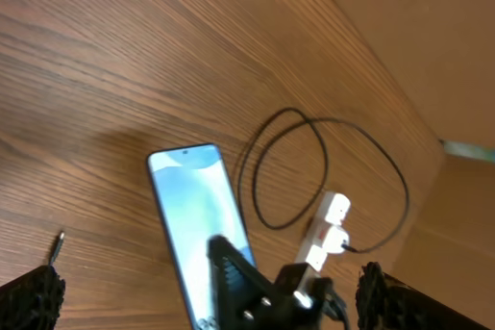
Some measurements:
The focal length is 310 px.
What side-to-side motion aligns the claw with the phone? Answer: Left: 1.8 centimetres
